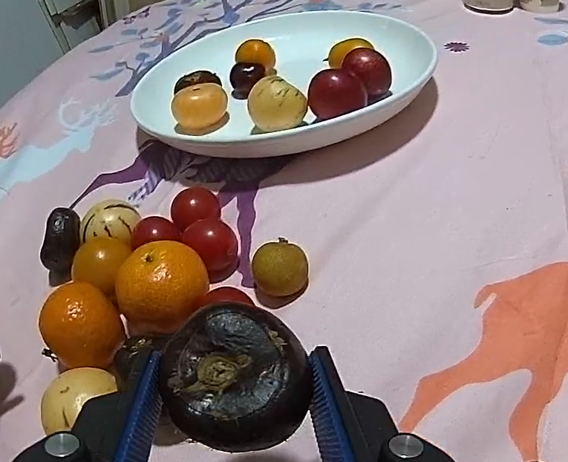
### Let me know the depth of the shrivelled dark brown fruit at 234,376. Report lengths in centimeters. Return JSON.
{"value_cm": 10.7}

### Pixel 241,151 or pixel 422,333: which one is nearer the camera? Return JSON.
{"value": "pixel 422,333"}

### Camera distance of pixel 183,363, in centimeters? Return JSON.
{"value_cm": 10.9}

### Does pixel 304,460 appear deeper in the image than pixel 181,296? Return JSON.
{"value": false}

### farther from camera: pixel 158,287 or pixel 514,163? Return JSON.
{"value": "pixel 514,163"}

